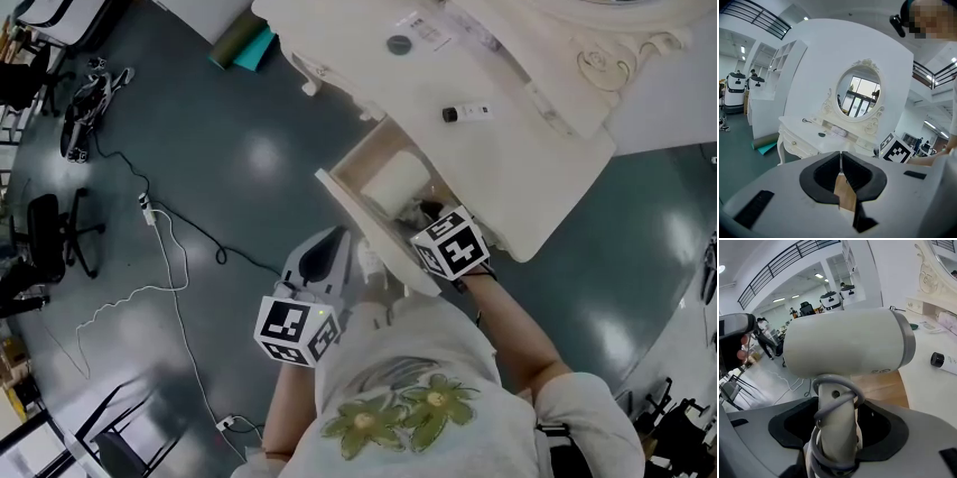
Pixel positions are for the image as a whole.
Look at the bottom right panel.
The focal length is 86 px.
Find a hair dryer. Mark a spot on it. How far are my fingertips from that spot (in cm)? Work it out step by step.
Where the fingertips would meet: at (831, 396), depth ~ 10.7 cm
Hair dryer: at (845, 345), depth ~ 7.0 cm
Ahead = object depth - fingertip depth = 7.0 - 10.7 = -3.7 cm
Right of the fingertips ~ 1.5 cm
Down from the fingertips ~ -6.2 cm
Straight-line distance = sqrt(ahead**2 + right**2 + down**2) = sqrt((-3.7)**2 + 1.5**2 + (-6.2)**2) = 7.4 cm
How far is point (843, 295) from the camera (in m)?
2.277
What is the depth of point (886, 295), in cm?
88.3
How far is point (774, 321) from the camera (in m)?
4.207
